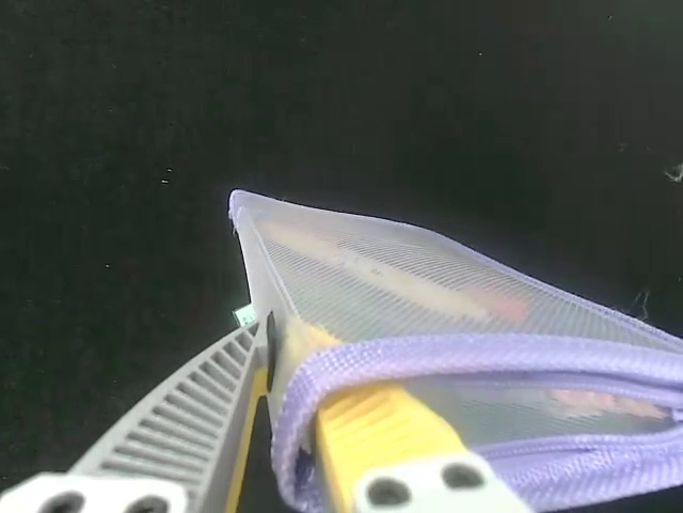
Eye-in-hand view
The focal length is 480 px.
Would you say the spot at pixel x=411, y=354 sits under 20cm away from the camera? Format: JSON
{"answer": true}
Which sits closer to the camera, the spot at pixel x=142, y=277 or the spot at pixel x=350, y=115, in this frame? Format: JSON
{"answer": "spot at pixel x=142, y=277"}
Compared to the spot at pixel x=419, y=488, how much farther from the lens is the spot at pixel x=28, y=434 in cm? Format: JSON
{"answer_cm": 19.8}
What's the range from the camera to the spot at pixel x=149, y=135 in cm? Format: JSON
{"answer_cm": 30.7}
How far would I have to move to get from the spot at pixel x=419, y=488 to the spot at pixel x=142, y=277 in a straight line in cm? Format: JSON
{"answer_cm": 25.7}
